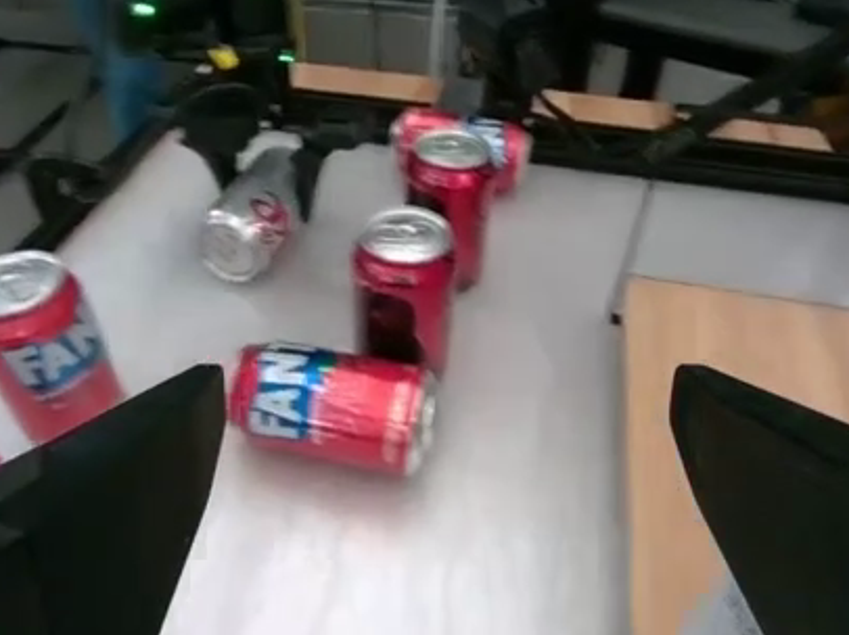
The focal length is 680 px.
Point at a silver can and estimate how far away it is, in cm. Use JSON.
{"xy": [251, 224], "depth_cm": 52.3}
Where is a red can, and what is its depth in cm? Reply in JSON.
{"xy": [24, 312], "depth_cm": 35.6}
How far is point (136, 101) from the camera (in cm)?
168.6
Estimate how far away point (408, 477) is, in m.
0.42
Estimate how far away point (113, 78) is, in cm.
167.2
